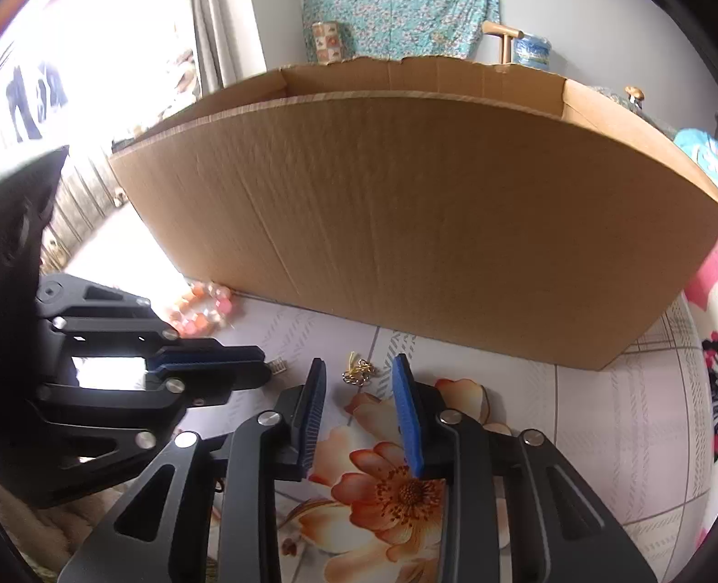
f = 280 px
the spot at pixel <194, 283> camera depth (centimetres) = 18.1
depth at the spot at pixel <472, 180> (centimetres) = 6.2
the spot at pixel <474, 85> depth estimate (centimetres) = 18.6
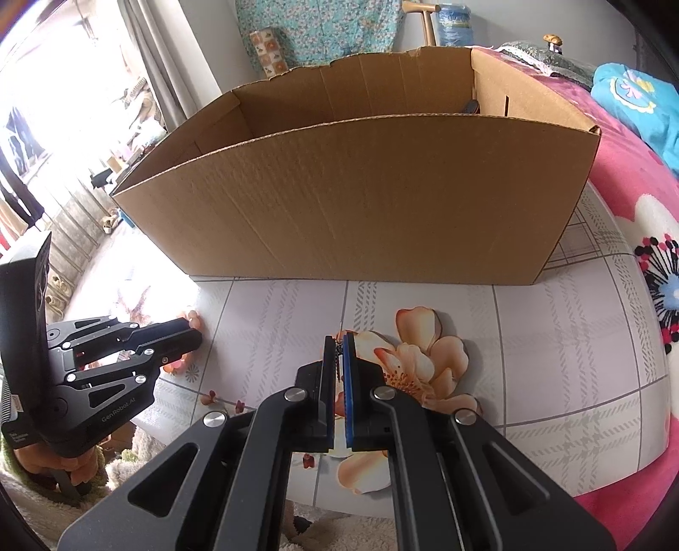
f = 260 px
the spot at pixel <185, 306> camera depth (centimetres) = 20.7
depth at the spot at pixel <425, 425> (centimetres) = 6.2
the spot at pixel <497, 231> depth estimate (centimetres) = 10.7
